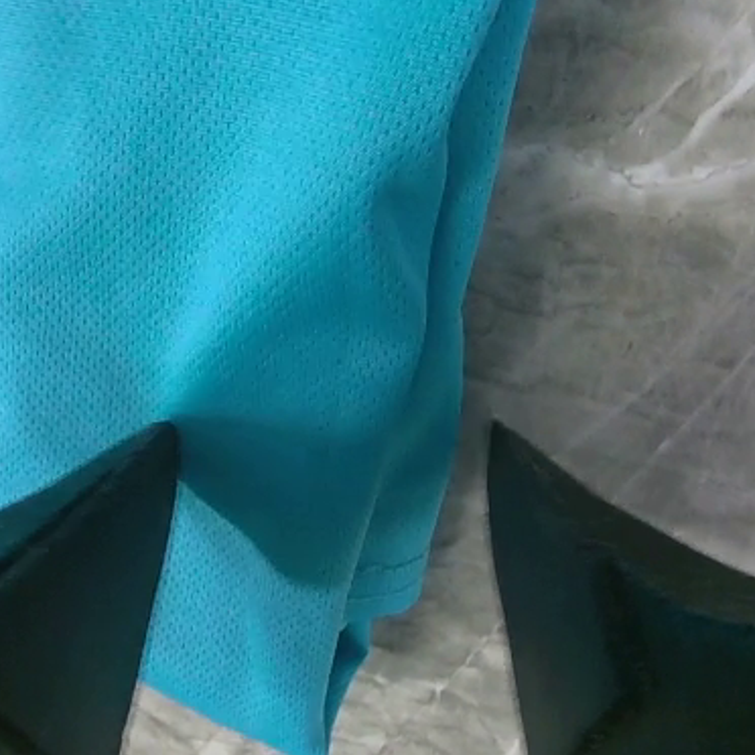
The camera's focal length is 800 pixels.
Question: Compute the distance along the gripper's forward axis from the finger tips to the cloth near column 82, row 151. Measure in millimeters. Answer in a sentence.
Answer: Depth-wise, along the approach, the cloth near column 82, row 151 lies in front of the fingers by 22 mm.

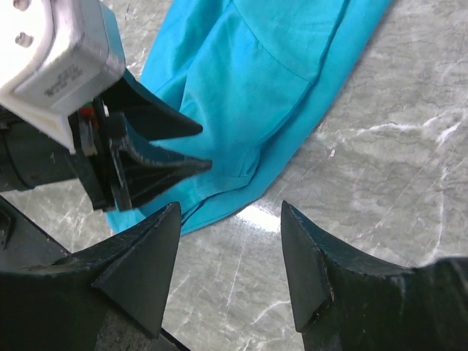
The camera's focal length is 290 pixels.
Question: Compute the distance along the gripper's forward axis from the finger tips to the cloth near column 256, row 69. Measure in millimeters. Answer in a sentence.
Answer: Depth-wise, along the approach, the cloth near column 256, row 69 lies in front of the fingers by 179 mm.

